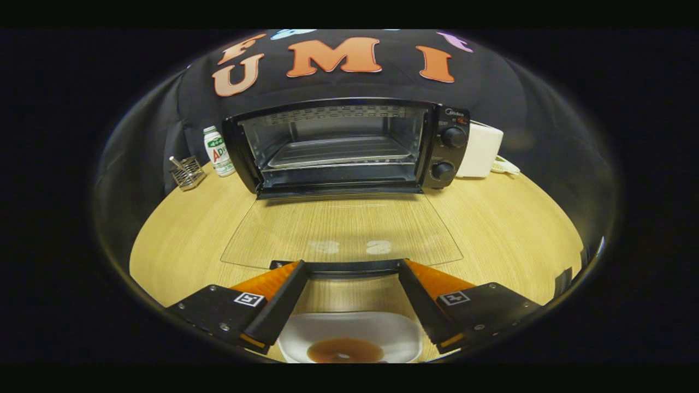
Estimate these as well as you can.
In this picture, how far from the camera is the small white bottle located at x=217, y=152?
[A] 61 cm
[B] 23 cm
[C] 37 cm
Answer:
[C] 37 cm
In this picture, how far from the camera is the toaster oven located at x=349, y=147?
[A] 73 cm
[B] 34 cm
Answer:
[B] 34 cm
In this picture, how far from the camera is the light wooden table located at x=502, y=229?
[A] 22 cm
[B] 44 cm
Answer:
[A] 22 cm
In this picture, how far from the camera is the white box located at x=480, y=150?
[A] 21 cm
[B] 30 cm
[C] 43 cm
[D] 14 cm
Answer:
[B] 30 cm
